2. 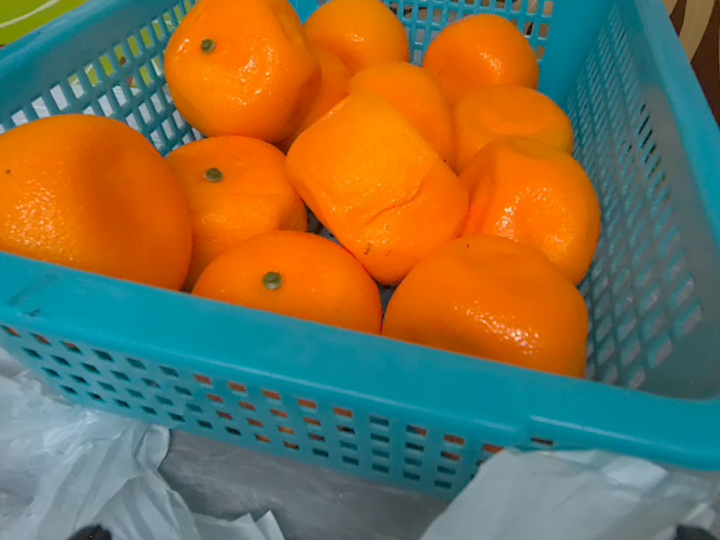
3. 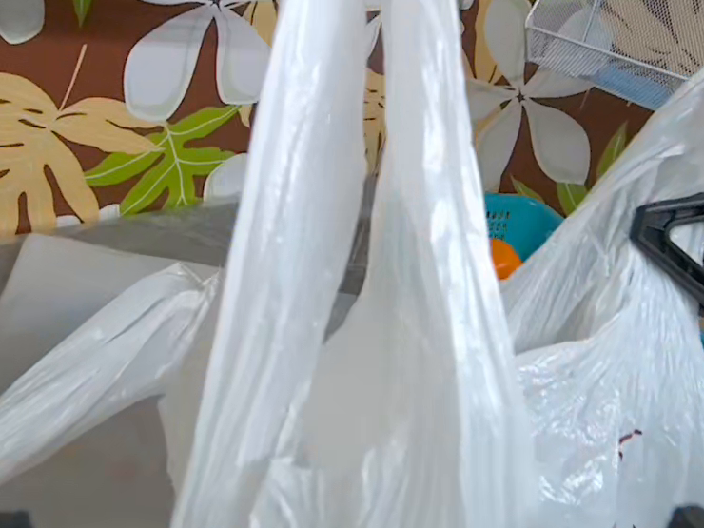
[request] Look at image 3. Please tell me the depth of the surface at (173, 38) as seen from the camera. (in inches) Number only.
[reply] 24.6
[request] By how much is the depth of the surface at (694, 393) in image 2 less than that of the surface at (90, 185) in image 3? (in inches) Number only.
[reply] 20.2
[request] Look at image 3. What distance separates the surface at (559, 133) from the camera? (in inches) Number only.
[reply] 32.3
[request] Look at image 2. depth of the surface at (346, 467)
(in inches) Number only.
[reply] 7.4
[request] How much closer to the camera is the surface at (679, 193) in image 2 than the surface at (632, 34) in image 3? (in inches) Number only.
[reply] 22.0
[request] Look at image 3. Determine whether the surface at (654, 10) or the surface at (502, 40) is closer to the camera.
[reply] surface at (654, 10)
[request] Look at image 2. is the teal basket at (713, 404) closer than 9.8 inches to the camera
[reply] Yep.
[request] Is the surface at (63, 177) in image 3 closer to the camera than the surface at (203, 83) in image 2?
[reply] Nope.
